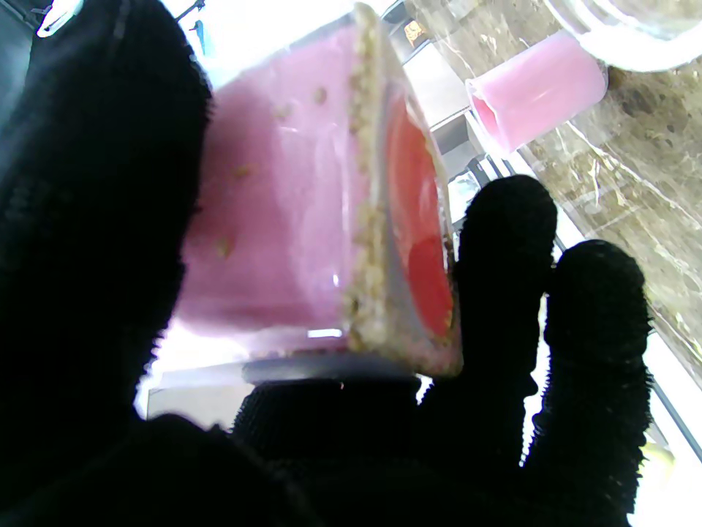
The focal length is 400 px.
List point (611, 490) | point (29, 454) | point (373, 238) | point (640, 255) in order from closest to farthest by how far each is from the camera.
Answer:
point (29, 454) → point (373, 238) → point (611, 490) → point (640, 255)

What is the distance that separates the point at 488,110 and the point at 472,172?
445 millimetres

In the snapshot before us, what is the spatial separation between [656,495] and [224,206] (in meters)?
0.581

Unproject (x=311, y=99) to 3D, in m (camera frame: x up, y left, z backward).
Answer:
(0.030, 0.007, -0.074)

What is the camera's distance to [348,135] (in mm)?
71

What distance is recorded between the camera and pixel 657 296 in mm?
386

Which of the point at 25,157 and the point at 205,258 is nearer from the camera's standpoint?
the point at 25,157

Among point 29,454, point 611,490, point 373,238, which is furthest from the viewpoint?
point 611,490

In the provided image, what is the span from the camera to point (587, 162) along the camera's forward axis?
37.3 centimetres

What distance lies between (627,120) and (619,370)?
0.255 meters

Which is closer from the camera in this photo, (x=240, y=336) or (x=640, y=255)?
(x=240, y=336)

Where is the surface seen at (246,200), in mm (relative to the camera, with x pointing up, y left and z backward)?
(12, 20, -75)

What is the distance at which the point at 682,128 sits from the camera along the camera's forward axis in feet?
0.755

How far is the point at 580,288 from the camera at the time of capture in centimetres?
9.2

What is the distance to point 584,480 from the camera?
0.092 meters

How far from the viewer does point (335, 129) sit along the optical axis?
72mm

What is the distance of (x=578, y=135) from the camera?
0.358 m

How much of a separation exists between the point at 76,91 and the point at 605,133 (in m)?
0.358

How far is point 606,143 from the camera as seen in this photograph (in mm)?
322

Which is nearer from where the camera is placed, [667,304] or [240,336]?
[240,336]

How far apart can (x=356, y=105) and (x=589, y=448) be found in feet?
0.303

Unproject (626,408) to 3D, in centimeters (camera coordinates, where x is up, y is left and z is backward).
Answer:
(-3.4, -6.5, -9.5)
